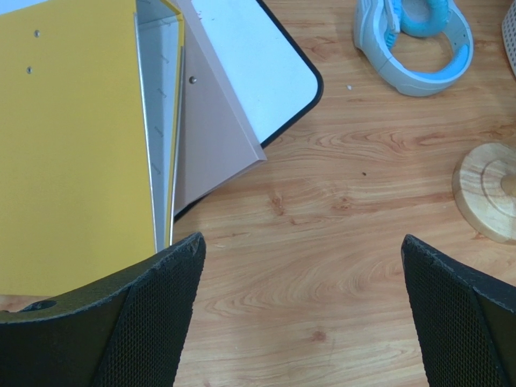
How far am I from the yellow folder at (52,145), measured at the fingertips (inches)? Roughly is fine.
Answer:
12 in
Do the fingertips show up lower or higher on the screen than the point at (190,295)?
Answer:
higher
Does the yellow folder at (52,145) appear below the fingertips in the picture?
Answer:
no
